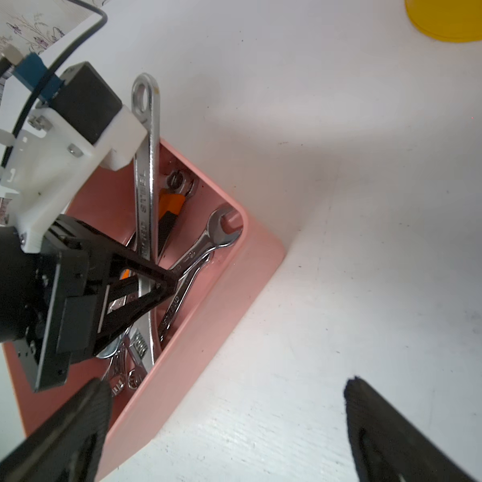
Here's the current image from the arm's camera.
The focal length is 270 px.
I need to know whether the long wrench seen at (147, 176) is less than 6.9 centimetres from the hand's fingertips. No
How much left-right adjustment before the fingers are lined up with the pink box seen at (208, 334) in centimetres? Left 0.8 centimetres
remaining TCP advance to the smaller tools seen at (199, 255) in centimetres? About 14.9 centimetres
Is the gripper more to the left than the smaller tools seen at (199, 255) is? No
would 16 centimetres of forward travel leave the gripper short of the pink box seen at (208, 334) No
